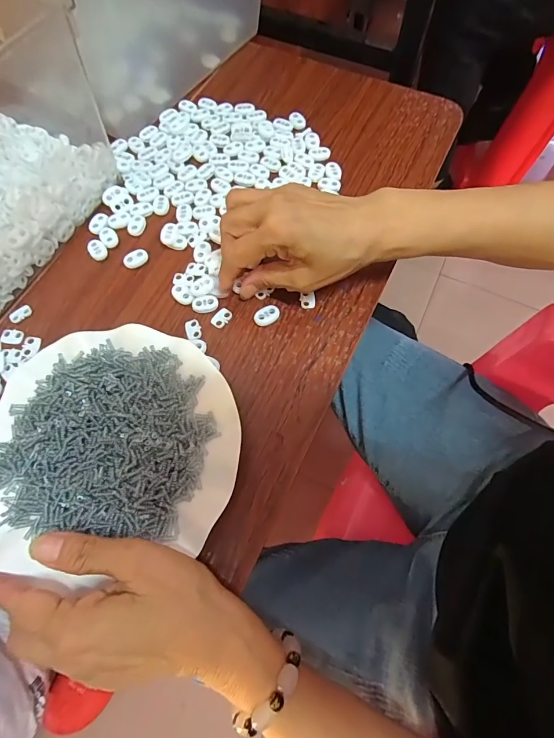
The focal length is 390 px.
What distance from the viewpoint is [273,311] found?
1.089 feet

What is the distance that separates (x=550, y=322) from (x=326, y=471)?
0.486 metres

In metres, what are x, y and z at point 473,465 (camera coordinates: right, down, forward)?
(0.205, 0.101, 0.403)

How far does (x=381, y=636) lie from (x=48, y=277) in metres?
0.442

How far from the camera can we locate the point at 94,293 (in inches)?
13.96

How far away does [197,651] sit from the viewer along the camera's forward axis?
209 millimetres

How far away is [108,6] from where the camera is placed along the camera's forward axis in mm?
460

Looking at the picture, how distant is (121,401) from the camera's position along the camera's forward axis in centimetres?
29.2

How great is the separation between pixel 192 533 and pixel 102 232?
28.7 centimetres

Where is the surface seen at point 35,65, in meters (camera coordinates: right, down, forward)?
(-0.261, -0.328, 0.418)

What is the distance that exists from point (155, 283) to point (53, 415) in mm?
142

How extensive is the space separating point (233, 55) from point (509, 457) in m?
0.557

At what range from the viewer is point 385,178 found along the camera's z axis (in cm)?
39.6

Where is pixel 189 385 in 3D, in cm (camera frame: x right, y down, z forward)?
(-6.8, 1.3, 29.7)

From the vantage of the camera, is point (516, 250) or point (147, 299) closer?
point (516, 250)

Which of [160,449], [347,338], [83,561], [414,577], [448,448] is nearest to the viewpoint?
[83,561]

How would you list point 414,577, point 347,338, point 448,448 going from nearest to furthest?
point 347,338, point 414,577, point 448,448

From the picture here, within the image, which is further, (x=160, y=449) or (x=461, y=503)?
(x=461, y=503)

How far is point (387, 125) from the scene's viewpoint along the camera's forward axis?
0.422 meters

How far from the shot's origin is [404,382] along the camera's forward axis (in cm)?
44.8

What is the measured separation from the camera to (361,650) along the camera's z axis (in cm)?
33.7

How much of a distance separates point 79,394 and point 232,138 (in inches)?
11.95

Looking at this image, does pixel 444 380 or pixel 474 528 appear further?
pixel 444 380
